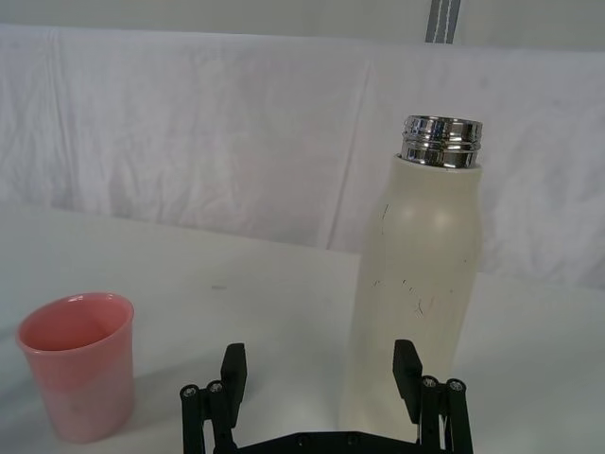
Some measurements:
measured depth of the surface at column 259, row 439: 0.27 m
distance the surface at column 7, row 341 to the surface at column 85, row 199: 0.46 m
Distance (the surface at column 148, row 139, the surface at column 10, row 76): 0.30 m
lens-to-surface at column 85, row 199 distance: 0.75 m
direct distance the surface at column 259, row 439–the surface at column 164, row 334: 0.16 m
